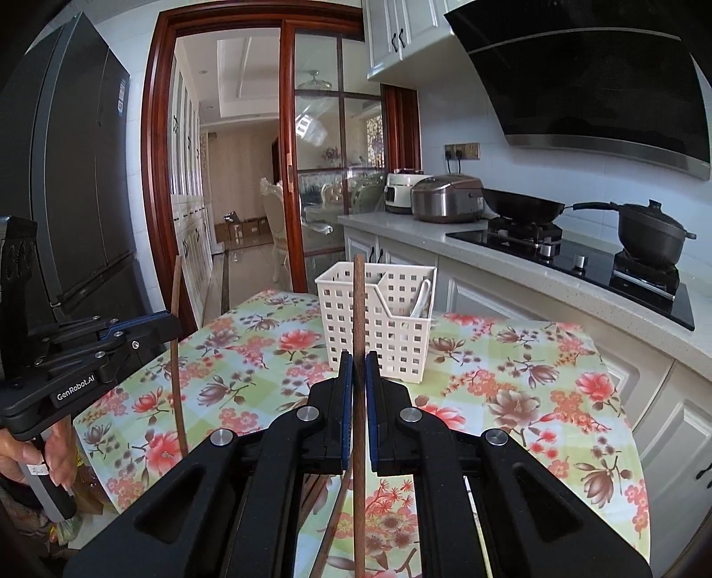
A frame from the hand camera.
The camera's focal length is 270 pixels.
Work out how far the white slotted utensil caddy @ (378, 329) is from the camera's viewpoint.
=> 347 mm
Judging by depth only, is the floral tablecloth @ (512, 383) nearer to the viewer than pixel (383, 485)?
=> no
Tell me the distance from the viewpoint to the white spoon @ (423, 298).
=> 376 mm
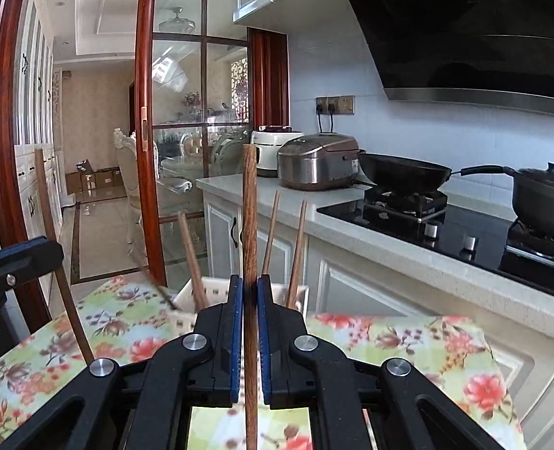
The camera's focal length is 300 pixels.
Work out how far pixel (432, 74) is from the camera's viewpoint.
=> 802 mm
Judging by depth only, is pixel (179, 162) nearer to the viewer than the white slotted holder @ (189, 303)?
=> no
Tell me the distance from the viewpoint to pixel (39, 53).
=> 1590 mm
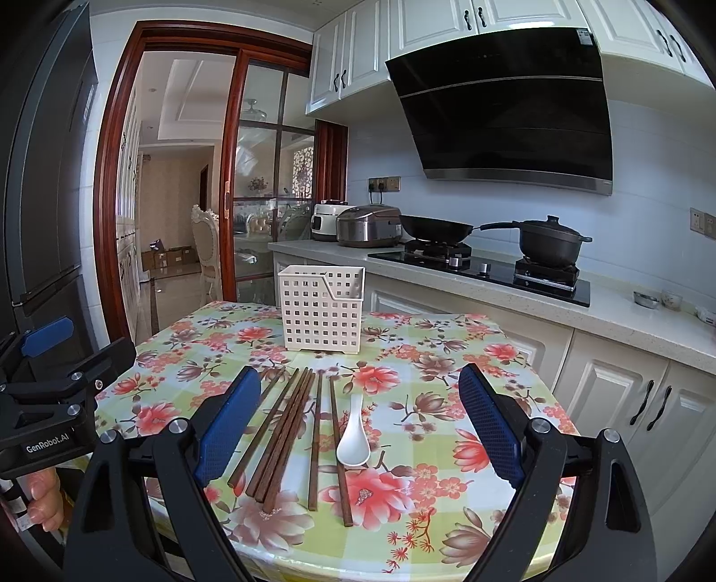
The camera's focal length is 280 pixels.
Work out how far the chopsticks @ (283, 428) is from the camera's viewpoint.
=> 302 mm
Judging by depth only, is the table @ (448, 358) nearer to the viewer than pixel (279, 107)?
=> yes
Tell me the distance from the viewpoint to pixel (162, 302).
=> 2830 mm
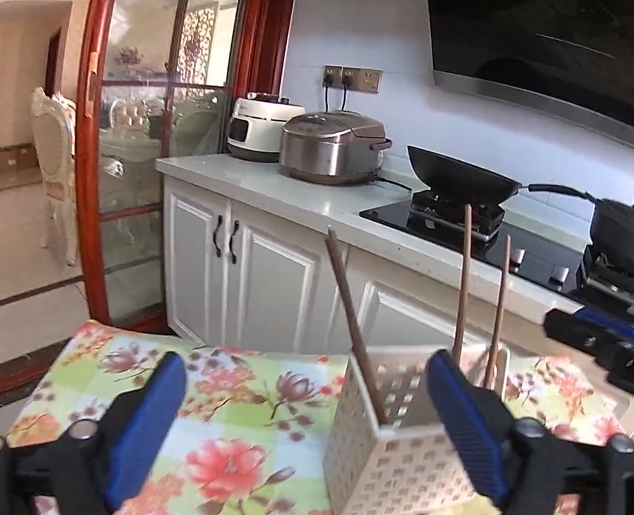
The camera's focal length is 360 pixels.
Work out how far the floral tablecloth @ (222, 468) is from the camera's viewpoint.
=> 284 mm
Judging by depth only, is pixel (545, 51) nearer to the viewer than the perforated white utensil holder @ (396, 456)?
=> no
Tell me the distance from the viewpoint to pixel (52, 215).
=> 2041 mm
